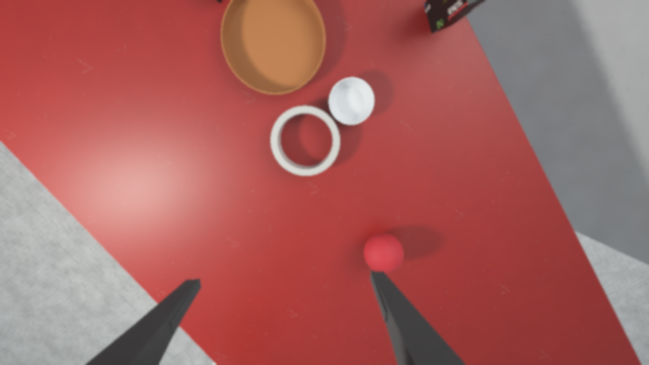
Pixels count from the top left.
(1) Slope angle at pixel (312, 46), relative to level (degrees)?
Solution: 0
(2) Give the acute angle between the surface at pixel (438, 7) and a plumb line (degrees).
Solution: 0
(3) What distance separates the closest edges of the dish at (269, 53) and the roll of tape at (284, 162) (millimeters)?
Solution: 20
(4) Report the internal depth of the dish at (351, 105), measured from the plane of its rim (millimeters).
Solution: 19
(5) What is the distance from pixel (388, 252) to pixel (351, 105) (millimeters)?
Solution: 209
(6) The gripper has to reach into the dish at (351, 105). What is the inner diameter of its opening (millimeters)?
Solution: 56
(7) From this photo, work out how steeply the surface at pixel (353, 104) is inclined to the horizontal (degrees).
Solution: 0
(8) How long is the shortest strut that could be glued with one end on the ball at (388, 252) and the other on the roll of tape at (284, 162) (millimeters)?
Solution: 123
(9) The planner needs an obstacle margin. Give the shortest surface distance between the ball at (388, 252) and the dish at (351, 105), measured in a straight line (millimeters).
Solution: 163
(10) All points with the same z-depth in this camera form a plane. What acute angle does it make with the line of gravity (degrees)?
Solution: 76
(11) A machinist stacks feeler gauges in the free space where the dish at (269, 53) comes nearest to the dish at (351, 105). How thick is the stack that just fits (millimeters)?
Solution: 30
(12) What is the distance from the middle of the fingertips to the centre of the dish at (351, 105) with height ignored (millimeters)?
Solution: 98
